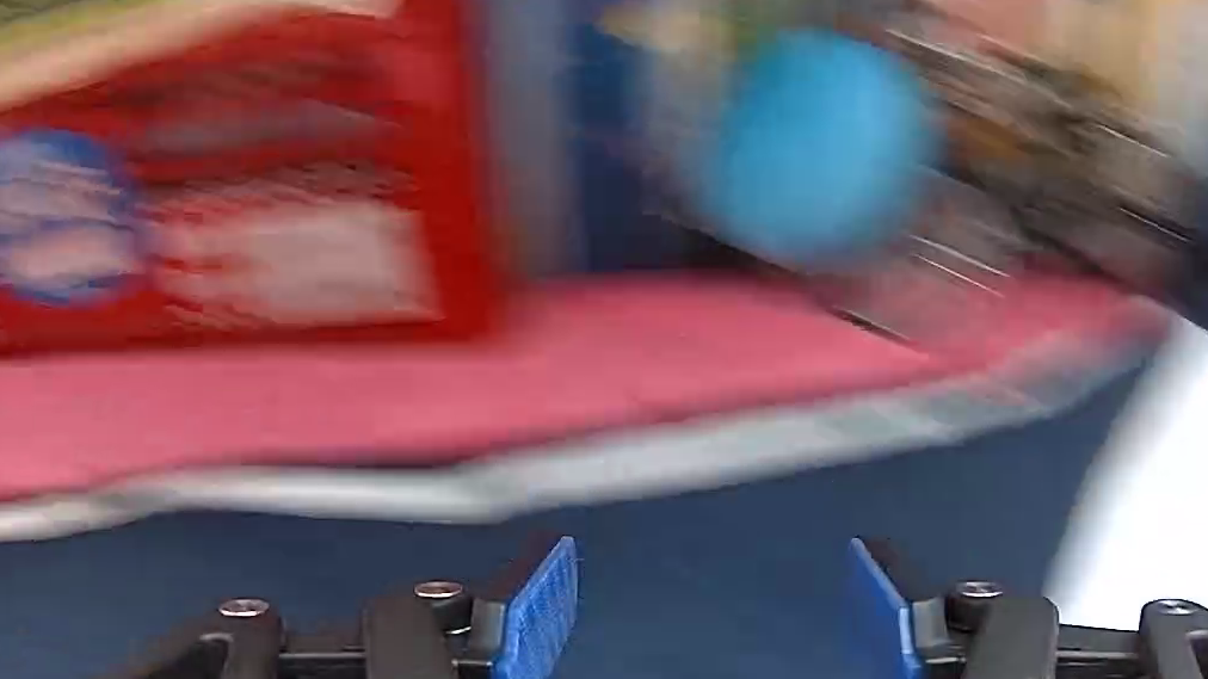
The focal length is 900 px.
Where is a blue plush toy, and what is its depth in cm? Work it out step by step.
Pixel: (821, 149)
Edge pixels: (768, 260), (875, 48)
Apparent span = sqrt((875 - 768)^2 + (260 - 48)^2) = 237 px
Actual span: about 8.0 cm
Distance from the camera = focal length * actual span / apparent span = 900 * 8.0 / 237 = 30.4 cm
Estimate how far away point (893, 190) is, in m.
0.298
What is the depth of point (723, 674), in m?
0.183
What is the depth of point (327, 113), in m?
0.270
